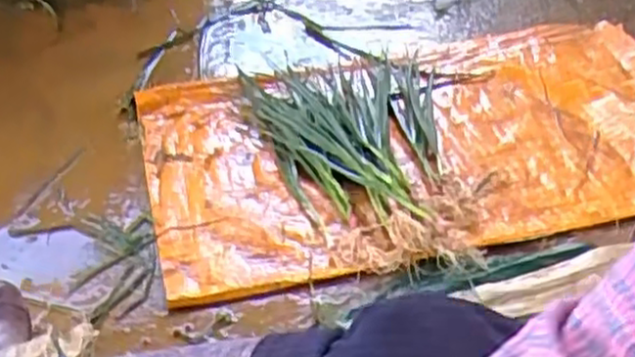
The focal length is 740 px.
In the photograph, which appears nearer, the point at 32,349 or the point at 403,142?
the point at 32,349

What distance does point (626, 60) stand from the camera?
1.249 metres

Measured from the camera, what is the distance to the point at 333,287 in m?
0.897

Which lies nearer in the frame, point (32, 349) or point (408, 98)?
point (32, 349)

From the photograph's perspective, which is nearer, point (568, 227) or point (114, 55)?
point (568, 227)

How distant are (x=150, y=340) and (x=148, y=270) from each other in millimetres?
129

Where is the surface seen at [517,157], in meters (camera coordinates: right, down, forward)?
(0.288, -0.030, 1.095)

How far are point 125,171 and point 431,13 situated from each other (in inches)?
28.18

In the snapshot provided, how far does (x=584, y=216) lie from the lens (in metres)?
0.985

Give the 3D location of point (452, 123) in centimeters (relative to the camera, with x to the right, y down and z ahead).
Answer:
(21.2, -8.7, 118.6)

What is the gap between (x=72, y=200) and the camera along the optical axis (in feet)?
3.428

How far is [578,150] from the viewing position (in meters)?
1.093

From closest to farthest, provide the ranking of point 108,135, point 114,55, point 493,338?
point 493,338, point 108,135, point 114,55

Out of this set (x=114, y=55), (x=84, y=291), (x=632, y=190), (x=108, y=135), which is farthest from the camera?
(x=114, y=55)

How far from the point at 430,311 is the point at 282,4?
46.05 inches

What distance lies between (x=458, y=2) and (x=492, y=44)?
0.759 ft

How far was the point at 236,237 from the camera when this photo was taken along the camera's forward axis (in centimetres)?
96.9

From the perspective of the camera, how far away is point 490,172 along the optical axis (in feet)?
3.511

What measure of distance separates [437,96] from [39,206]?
65.2 centimetres

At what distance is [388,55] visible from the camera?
53.06 inches

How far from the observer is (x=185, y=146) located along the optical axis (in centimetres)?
112.8

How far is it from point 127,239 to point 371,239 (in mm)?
322

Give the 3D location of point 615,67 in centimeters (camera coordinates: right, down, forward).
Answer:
(48.6, -18.1, 123.9)
